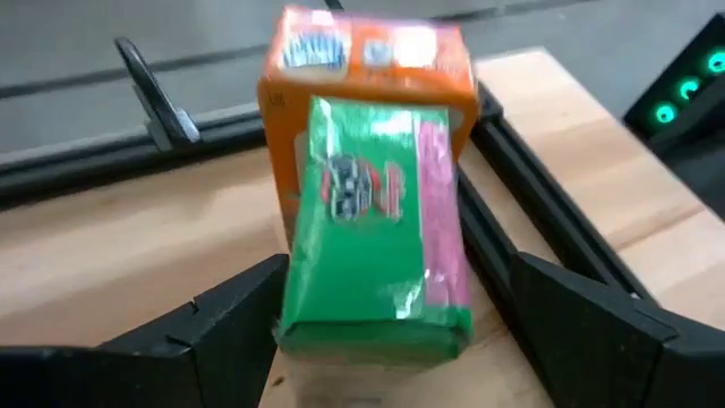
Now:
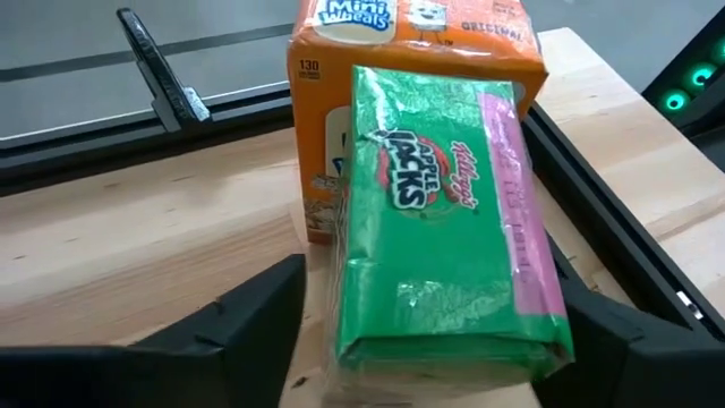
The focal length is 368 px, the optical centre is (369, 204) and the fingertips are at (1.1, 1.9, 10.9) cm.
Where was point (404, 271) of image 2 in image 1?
[336, 270]
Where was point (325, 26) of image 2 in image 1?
[288, 65]
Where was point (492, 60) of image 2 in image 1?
[428, 92]
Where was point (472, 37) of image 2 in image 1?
[413, 72]
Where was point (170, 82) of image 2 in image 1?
[162, 105]
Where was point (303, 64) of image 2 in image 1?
[270, 96]
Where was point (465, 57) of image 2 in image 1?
[406, 89]
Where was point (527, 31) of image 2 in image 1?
[463, 65]
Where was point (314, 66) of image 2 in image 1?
[280, 98]
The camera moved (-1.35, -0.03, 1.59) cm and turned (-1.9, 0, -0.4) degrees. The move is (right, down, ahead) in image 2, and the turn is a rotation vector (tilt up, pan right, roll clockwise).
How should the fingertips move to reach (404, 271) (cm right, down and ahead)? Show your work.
Same point in image 1: (336, 270)
Lens distortion: small
Corrected for the turn = (336, 270) rotated by (1.9, 0, 0.4) degrees = (336, 257)
Disparity in x = 336 - 404 = -68 px
Pixels from centre = 336 - 369 = -33 px
Depth = (focal length × move right - pixels from centre × move ahead) / disparity = (368 × (-1.35) - (-33) × 1.59) / (-68) = (-496.8 - (-52.47)) / (-68) = -444.33 / (-68) = 6.5 cm
Right of the camera = (x - centre x) × depth / focal length = (404 - 369) × 6.5 / 368 = 0.6 cm
Down from the camera = (y - centre y) × depth / focal length = (271 - 204) × 6.5 / 368 = 1.2 cm
From the fingertips = (right, down, depth) - fingertips = (0.6, 1.2, 6.5) - (1.1, 1.9, 10.9) = (-0.5, -0.7, -4.4) cm
If I closed now, would that point be between the fingertips? no
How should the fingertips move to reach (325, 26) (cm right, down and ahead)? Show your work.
Same point in image 1: (288, 65)
Lens distortion: small
Corrected for the turn = (288, 65) rotated by (1.9, 0, 0.4) degrees = (288, 50)
Disparity in x = 288 - 325 = -37 px
Pixels from centre = 288 - 369 = -81 px
Depth = (focal length × move right - pixels from centre × move ahead) / disparity = (368 × (-1.35) - (-81) × 1.59) / (-37) = (-496.8 - (-128.79)) / (-37) = -368.01 / (-37) = 9.9 cm
Right of the camera = (x - centre x) × depth / focal length = (325 - 369) × 9.9 / 368 = -1.2 cm
Down from the camera = (y - centre y) × depth / focal length = (26 - 204) × 9.9 / 368 = -4.8 cm
From the fingertips = (right, down, depth) - fingertips = (-1.2, -4.8, 9.9) - (1.1, 1.9, 10.9) = (-2.3, -6.7, -1.0) cm
If I closed now, would that point be between the fingertips? no
